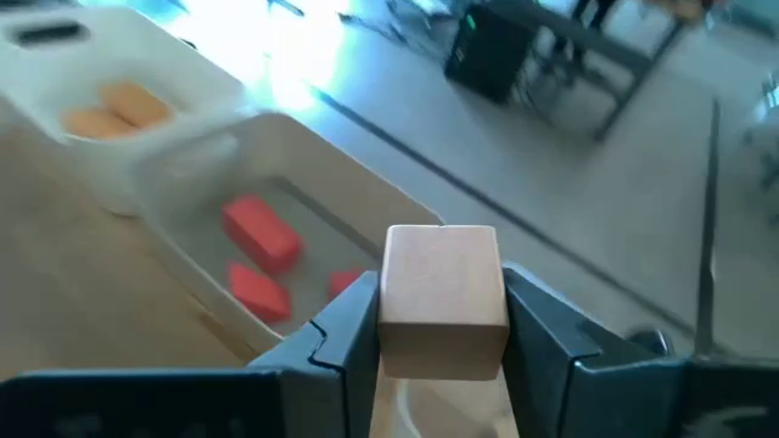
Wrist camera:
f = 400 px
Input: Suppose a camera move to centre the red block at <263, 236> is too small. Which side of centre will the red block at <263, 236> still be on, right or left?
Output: Left.
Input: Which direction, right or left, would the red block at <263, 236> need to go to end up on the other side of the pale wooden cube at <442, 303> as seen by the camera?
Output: Right.
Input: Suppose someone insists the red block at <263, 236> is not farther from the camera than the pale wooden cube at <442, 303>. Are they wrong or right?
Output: Wrong.
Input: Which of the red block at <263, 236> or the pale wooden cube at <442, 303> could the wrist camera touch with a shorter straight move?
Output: The pale wooden cube.
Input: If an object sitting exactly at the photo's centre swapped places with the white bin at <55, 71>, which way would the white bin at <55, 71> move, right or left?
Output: Right.
